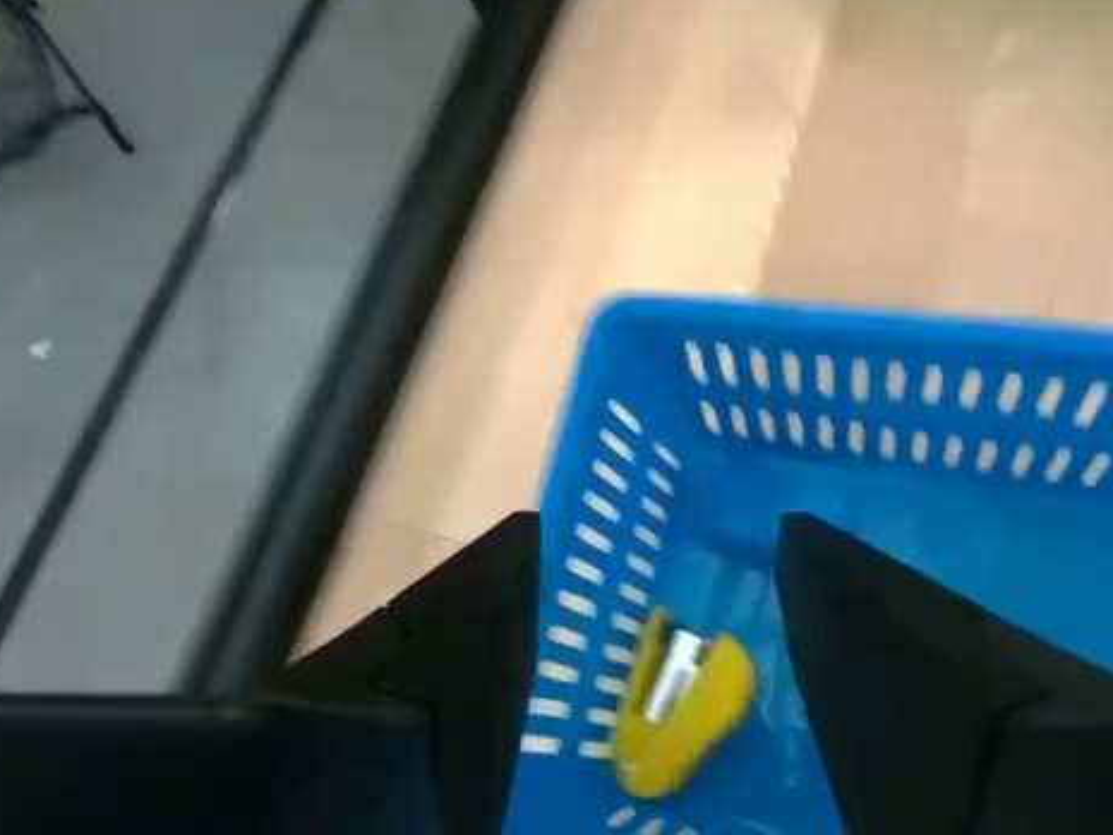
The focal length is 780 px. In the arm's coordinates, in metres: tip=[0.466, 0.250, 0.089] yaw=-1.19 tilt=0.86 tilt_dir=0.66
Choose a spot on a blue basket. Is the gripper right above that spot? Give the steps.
Blue basket: at (1092, 471)
Spot straight below the gripper: (736, 643)
Error right in the image ≈ 0.079 m
Error up in the image ≈ 0.030 m
Image right, in the arm's axes = (cos(yaw), sin(yaw)) = (cos(-1.19), sin(-1.19)) = (0.372, -0.928)
Image up, in the arm's axes = (-sin(yaw), cos(yaw)) = (0.928, 0.372)
Move = error right * image right + error up * image up = 0.079 * (0.372, -0.928) + 0.030 * (0.928, 0.372) = (0.057, -0.062) m
Target = tip + move = (0.466, 0.250) + (0.057, -0.062) = (0.523, 0.188) m
Distance to move = sqrt(0.057^2 + (-0.062)^2) = 0.084 m
Lined up (within 0.02 m)? 0.084 >= 0.02, so no
